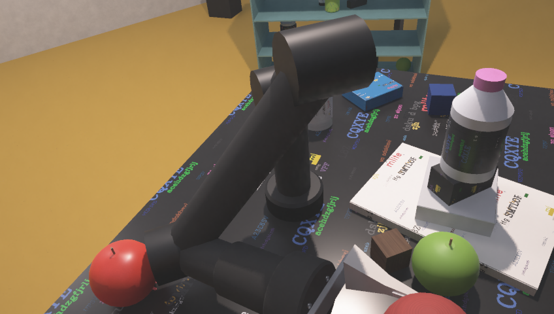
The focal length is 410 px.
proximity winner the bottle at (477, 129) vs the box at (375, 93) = The bottle
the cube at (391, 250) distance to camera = 47.9 centimetres
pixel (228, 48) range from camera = 271.4 centimetres
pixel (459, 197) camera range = 51.6 centimetres
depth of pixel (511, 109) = 44.3 centimetres
